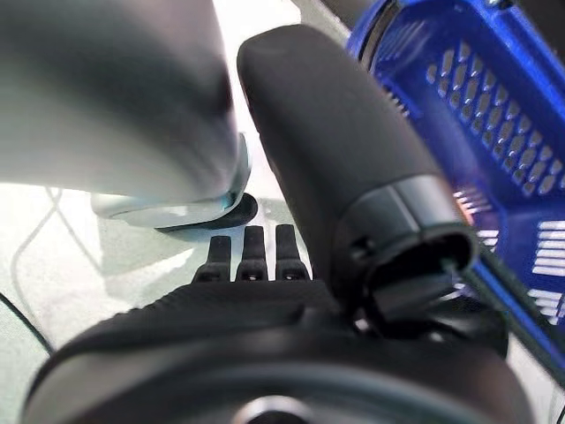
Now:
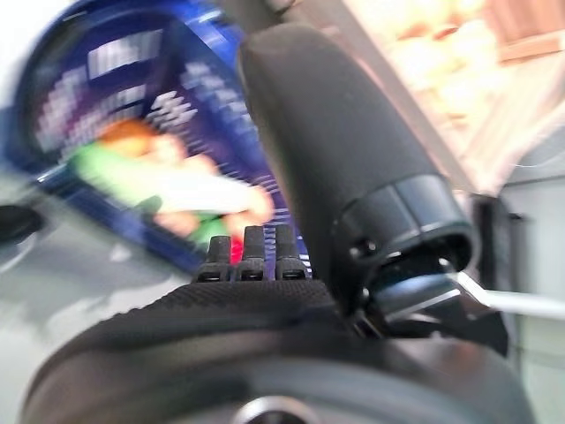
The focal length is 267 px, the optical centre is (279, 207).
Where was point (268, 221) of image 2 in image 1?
hidden
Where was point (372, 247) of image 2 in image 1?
on the gripper
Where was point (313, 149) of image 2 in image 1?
on the gripper
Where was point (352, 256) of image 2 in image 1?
on the gripper
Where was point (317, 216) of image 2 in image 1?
on the gripper
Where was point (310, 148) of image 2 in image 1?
on the gripper
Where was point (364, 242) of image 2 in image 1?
on the gripper
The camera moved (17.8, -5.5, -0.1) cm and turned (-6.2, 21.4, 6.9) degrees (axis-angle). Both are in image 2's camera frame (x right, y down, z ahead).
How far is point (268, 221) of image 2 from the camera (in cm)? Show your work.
In image 1: hidden, so can't triangulate
Depth ≈ 58.4 cm
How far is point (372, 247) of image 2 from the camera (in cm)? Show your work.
In image 1: it moves with the camera, so can't triangulate
Depth ≈ 5.5 cm
